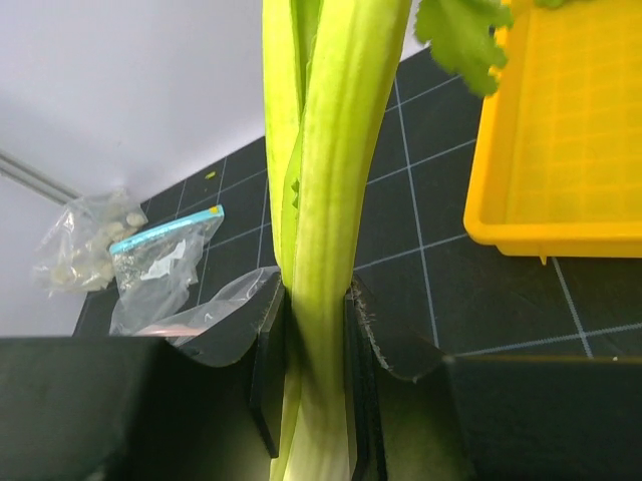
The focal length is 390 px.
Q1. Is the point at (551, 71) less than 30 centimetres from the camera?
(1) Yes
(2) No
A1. 2

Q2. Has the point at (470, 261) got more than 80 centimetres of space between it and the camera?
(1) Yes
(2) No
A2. 2

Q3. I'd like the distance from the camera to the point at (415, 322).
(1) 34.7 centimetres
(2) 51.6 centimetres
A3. 1

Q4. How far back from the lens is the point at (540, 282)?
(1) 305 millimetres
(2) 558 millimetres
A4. 1

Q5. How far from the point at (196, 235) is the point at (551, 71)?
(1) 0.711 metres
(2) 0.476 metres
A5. 2

